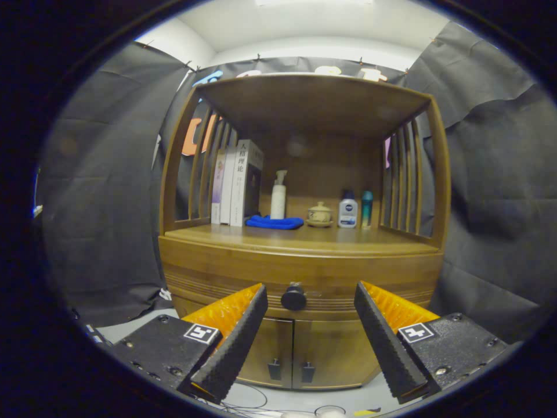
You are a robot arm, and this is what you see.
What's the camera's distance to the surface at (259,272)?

Depth: 279 millimetres.

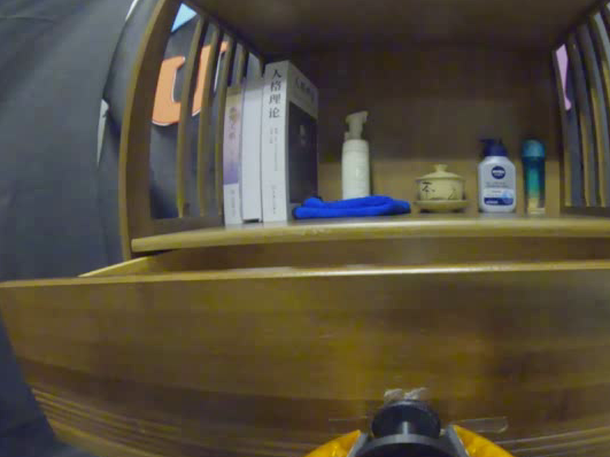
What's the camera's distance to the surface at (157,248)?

Depth: 339 millimetres.

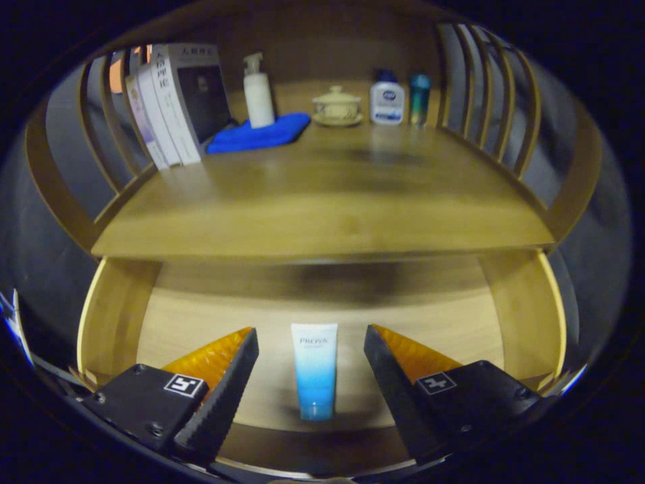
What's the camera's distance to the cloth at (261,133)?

Depth: 262 millimetres.

